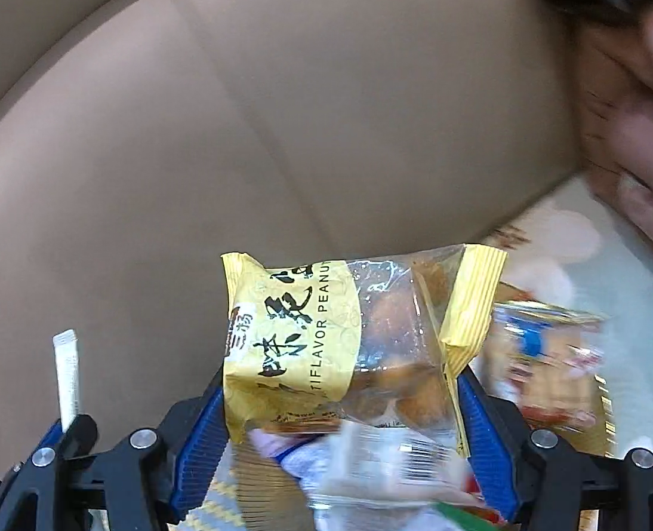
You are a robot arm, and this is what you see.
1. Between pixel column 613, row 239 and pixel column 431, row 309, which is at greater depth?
Pixel column 613, row 239
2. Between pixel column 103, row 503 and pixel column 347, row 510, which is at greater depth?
Pixel column 347, row 510
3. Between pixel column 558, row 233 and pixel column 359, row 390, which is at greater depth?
Pixel column 558, row 233
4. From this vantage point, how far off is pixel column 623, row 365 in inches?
10.2 inches
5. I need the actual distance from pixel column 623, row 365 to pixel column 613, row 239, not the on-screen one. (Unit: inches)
6.1 inches
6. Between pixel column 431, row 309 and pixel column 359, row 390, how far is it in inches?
1.2 inches
